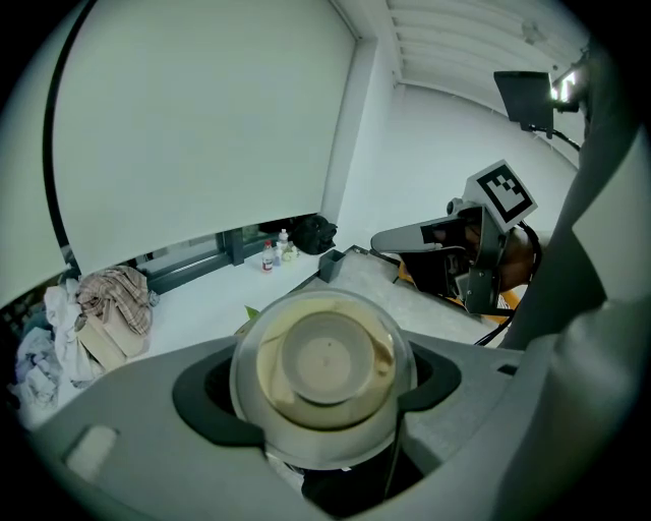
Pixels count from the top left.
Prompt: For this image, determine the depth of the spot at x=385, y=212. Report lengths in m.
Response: Depth: 2.176 m.

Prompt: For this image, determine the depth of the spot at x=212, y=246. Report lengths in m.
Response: Depth: 1.005 m.

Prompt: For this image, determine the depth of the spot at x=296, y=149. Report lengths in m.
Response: Depth: 0.933 m.

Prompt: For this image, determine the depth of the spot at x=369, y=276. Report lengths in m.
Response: Depth: 1.930 m.

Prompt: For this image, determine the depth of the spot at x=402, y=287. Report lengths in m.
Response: Depth: 1.821 m.

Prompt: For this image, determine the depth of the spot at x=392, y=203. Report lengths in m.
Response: Depth: 2.087 m.

